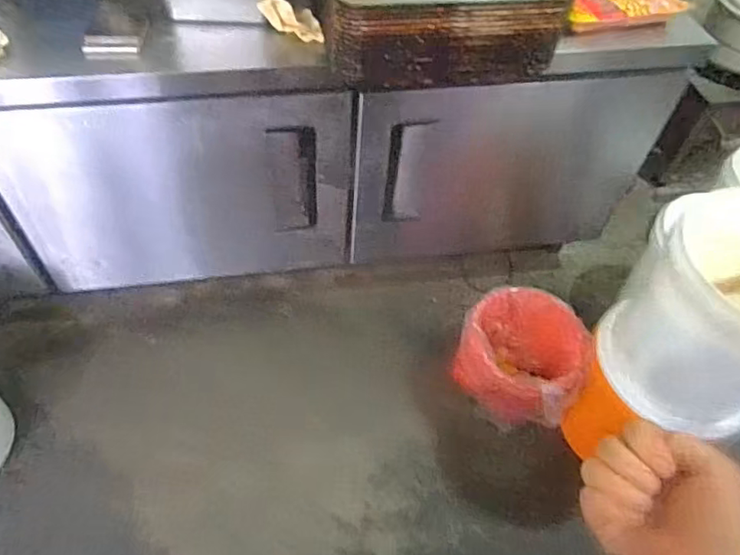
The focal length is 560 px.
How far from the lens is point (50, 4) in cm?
116.0

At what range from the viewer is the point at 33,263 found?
1357 millimetres

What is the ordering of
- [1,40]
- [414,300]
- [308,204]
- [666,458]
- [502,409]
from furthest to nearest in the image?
[414,300], [502,409], [308,204], [1,40], [666,458]

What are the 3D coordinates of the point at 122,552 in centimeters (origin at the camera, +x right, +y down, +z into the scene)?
(-54.3, 59.7, 128.1)

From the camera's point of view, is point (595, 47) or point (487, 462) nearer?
point (595, 47)

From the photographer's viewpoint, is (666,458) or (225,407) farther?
(225,407)

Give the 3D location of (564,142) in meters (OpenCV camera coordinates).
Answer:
(0.576, -0.407, 1.664)

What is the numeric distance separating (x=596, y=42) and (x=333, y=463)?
1.096m

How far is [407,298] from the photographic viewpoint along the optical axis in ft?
5.530

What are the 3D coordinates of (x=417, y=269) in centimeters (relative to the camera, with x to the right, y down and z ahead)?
(14.9, -3.1, 179.3)

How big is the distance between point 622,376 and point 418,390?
477 mm

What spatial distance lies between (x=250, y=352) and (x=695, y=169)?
1.511 metres

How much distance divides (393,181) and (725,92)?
109.1 cm

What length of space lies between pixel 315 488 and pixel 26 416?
72.6cm

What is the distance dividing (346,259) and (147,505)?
29.30 inches

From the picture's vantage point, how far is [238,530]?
4.301 ft

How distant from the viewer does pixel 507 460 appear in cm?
141.4

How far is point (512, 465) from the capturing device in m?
1.408

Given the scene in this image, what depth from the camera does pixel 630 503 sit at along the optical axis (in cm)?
37.5

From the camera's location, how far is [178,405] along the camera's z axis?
4.682ft

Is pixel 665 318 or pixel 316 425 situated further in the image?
pixel 316 425

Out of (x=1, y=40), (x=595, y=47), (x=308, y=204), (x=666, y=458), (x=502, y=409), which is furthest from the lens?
(x=502, y=409)

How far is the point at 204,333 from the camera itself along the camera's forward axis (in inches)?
61.61
